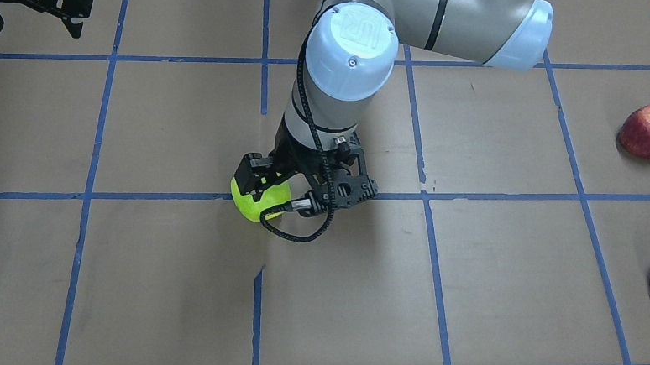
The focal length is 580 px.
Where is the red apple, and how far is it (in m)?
(647, 132), 0.870 m
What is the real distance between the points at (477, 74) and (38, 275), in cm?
72.8
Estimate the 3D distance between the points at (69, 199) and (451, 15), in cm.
59.5
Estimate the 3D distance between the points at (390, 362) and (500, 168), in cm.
33.6
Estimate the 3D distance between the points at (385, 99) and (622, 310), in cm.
44.6
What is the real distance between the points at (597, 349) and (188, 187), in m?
0.60
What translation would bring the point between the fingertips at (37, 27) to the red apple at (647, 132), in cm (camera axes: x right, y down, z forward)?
79.6, 12.3, 23.8
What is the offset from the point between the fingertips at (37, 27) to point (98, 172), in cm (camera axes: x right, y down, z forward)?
-1.6, 18.2, 22.9
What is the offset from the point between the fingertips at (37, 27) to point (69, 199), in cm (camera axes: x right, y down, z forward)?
-5.0, 21.7, 20.5
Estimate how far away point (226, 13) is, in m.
1.02
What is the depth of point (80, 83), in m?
0.93
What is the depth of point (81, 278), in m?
0.78
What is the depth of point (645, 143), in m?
0.88
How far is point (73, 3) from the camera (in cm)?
56.4
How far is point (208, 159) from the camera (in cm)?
87.5
